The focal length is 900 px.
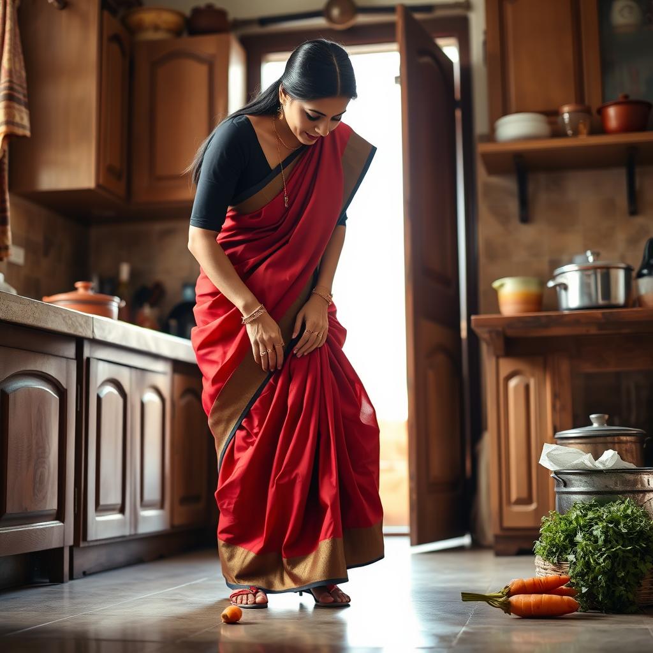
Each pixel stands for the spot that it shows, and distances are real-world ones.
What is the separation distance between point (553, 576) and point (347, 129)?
1.19 meters

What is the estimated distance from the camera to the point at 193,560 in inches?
125

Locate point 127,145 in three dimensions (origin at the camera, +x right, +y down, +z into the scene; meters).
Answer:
(-0.87, -0.79, 3.95)

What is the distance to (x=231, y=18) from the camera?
4293 millimetres

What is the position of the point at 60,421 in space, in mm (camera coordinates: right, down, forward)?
(-774, 278, 2625)

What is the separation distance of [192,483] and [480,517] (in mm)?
1156

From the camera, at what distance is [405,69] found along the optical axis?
353 cm

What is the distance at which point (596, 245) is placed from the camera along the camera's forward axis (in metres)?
3.77

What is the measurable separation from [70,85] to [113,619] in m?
2.45

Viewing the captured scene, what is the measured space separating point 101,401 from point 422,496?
1248mm

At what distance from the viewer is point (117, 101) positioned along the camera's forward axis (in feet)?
12.7

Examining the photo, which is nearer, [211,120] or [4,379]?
[4,379]

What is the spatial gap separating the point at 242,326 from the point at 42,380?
732mm

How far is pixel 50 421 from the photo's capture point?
8.41 feet

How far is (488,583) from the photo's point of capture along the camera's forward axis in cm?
244

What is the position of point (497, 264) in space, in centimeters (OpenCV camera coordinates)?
(72, -26, 382)

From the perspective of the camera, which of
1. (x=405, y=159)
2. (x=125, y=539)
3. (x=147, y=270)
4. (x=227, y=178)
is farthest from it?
(x=147, y=270)

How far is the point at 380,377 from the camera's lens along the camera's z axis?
159 inches

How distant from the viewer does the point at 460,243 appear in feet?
13.1

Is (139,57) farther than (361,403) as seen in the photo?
Yes

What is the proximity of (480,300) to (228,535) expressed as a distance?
205 cm

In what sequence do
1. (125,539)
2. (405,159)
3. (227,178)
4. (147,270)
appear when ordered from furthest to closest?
(147,270) → (405,159) → (125,539) → (227,178)

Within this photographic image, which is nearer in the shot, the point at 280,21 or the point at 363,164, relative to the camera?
the point at 363,164
